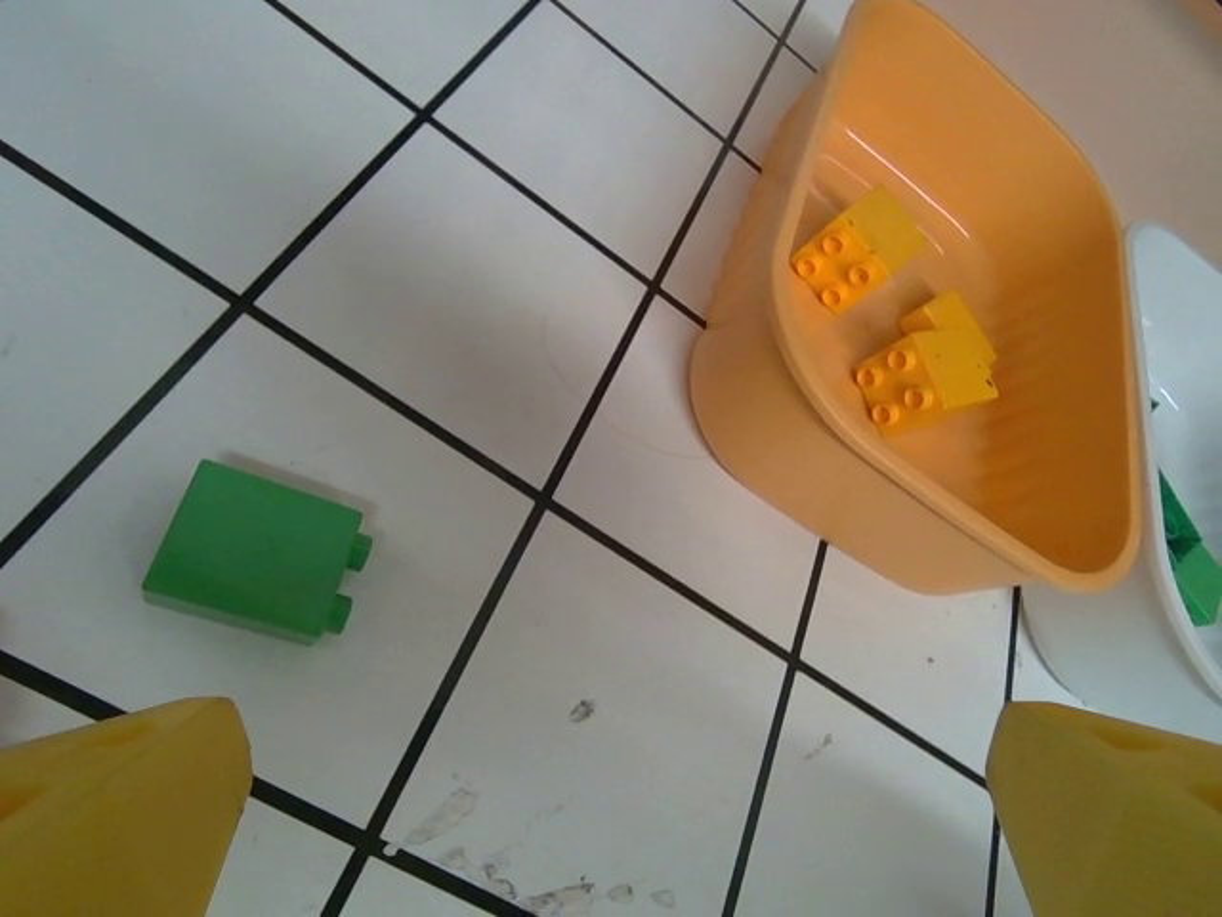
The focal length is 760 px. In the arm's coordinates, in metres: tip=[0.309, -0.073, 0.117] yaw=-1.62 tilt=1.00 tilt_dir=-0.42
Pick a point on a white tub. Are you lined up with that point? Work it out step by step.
White tub: pixel (1127, 648)
Going straight down, the gripper lands at: (391, 772)
Error right in the picture ≈ 0.246 m
Error up in the picture ≈ 0.045 m
Picture right, in the arm's axes = (cos(yaw), sin(yaw)) = (cos(-1.62), sin(-1.62)) = (-0.049, -0.999)
Picture up, in the arm's axes = (-sin(yaw), cos(yaw)) = (0.999, -0.049)
Move = error right · picture right + error up · picture up = 0.246 · (-0.049, -0.999) + 0.045 · (0.999, -0.049) = (0.033, -0.248) m
Goal = tip + move = (0.309, -0.073) + (0.033, -0.248) = (0.342, -0.321) m
Distance to move = √(0.033² + (-0.248)²) = 0.250 m
Lined up (within 0.02 m)? 0.250 ≥ 0.02, so no
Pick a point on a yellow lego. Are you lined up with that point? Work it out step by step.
Yellow lego: pixel (867, 243)
Going straight down, the gripper lands at: (391, 772)
Error right in the picture ≈ 0.152 m
Error up in the picture ≈ 0.194 m
Picture right, in the arm's axes = (cos(yaw), sin(yaw)) = (cos(-1.62), sin(-1.62)) = (-0.049, -0.999)
Picture up, in the arm's axes = (-sin(yaw), cos(yaw)) = (0.999, -0.049)
Move = error right · picture right + error up · picture up = 0.152 · (-0.049, -0.999) + 0.194 · (0.999, -0.049) = (0.186, -0.161) m
Goal = tip + move = (0.309, -0.073) + (0.186, -0.161) = (0.495, -0.234) m
Distance to move = √(0.186² + (-0.161)²) = 0.246 m
Lined up (within 0.02 m)? 0.246 ≥ 0.02, so no
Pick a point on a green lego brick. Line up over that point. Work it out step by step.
Green lego brick: pixel (256, 553)
Going straight down, the gripper lands at: (391, 772)
Error right in the picture ≈ -0.039 m
Error up in the picture ≈ 0.044 m
Picture right, in the arm's axes = (cos(yaw), sin(yaw)) = (cos(-1.62), sin(-1.62)) = (-0.049, -0.999)
Picture up, in the arm's axes = (-sin(yaw), cos(yaw)) = (0.999, -0.049)
Move = error right · picture right + error up · picture up = -0.039 · (-0.049, -0.999) + 0.044 · (0.999, -0.049) = (0.046, 0.037) m
Goal = tip + move = (0.309, -0.073) + (0.046, 0.037) = (0.355, -0.036) m
Distance to move = √(0.046² + 0.037²) = 0.059 m
Lined up already (within 0.02 m)? 0.059 ≥ 0.02, so no
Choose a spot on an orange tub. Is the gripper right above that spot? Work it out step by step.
Orange tub: pixel (1016, 491)
Going straight down, the gripper lands at: (391, 772)
Error right in the picture ≈ 0.228 m
Error up in the picture ≈ 0.108 m
Picture right, in the arm's axes = (cos(yaw), sin(yaw)) = (cos(-1.62), sin(-1.62)) = (-0.049, -0.999)
Picture up, in the arm's axes = (-sin(yaw), cos(yaw)) = (0.999, -0.049)
Move = error right · picture right + error up · picture up = 0.228 · (-0.049, -0.999) + 0.108 · (0.999, -0.049) = (0.097, -0.233) m
Goal = tip + move = (0.309, -0.073) + (0.097, -0.233) = (0.406, -0.306) m
Distance to move = √(0.097² + (-0.233)²) = 0.252 m
Lined up (within 0.02 m)? 0.252 ≥ 0.02, so no
